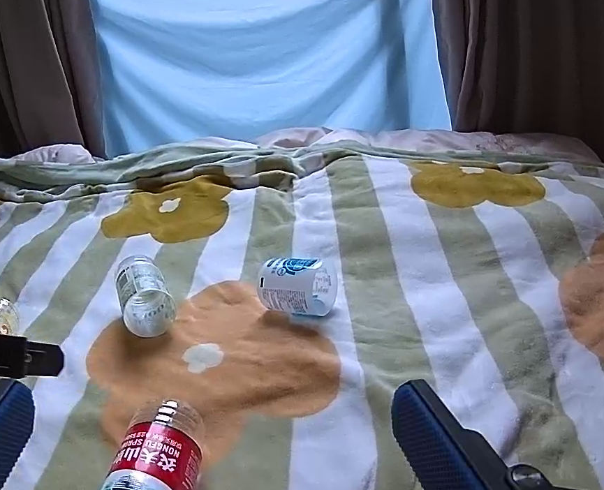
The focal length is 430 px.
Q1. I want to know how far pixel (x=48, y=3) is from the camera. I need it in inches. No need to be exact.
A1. 36

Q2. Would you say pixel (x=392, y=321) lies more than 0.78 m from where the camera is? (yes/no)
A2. no

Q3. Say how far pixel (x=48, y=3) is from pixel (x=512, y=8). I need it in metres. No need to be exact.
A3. 1.28

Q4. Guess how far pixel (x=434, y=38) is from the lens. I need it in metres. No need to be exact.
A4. 1.17

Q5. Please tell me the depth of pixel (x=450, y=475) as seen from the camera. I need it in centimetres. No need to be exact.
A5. 8

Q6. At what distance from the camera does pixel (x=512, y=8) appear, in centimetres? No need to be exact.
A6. 94

